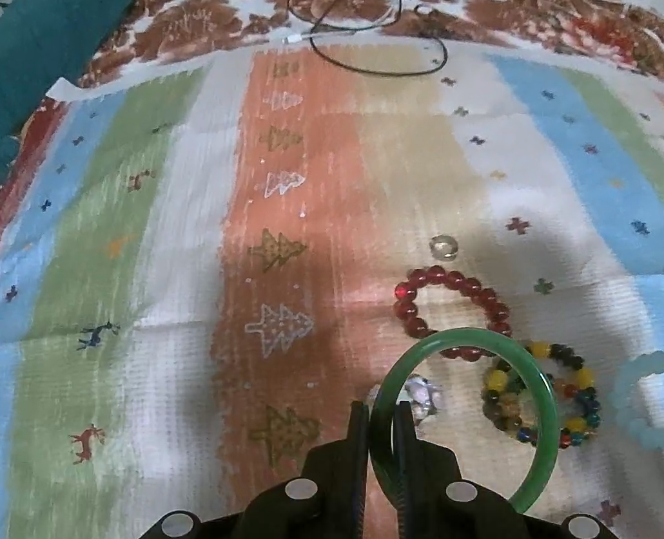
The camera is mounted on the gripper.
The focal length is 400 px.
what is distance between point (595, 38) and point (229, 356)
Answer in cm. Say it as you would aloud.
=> eighty-four centimetres
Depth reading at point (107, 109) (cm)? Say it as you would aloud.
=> forty-five centimetres
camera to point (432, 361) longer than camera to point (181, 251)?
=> no
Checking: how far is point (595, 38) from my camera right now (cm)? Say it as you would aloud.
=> fifty-six centimetres
